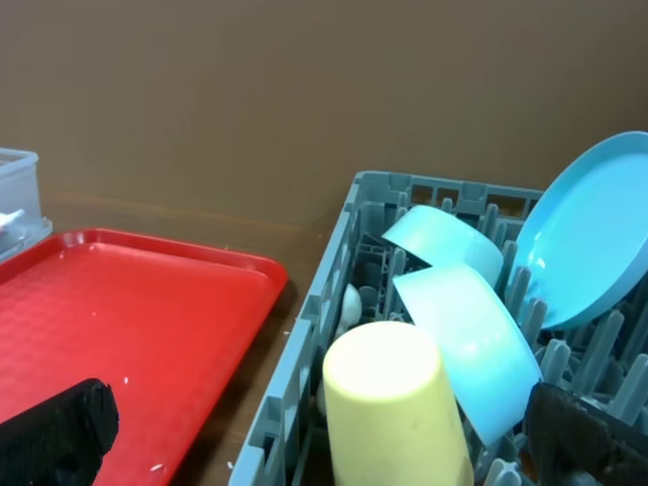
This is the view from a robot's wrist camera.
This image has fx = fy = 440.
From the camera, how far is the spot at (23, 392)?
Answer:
0.324 metres.
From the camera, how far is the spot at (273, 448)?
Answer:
0.205 metres.
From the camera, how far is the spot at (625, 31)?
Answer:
0.474 metres.
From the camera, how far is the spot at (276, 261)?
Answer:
0.506 metres.
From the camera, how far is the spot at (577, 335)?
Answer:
0.339 metres.
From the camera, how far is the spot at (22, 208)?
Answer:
0.535 metres.
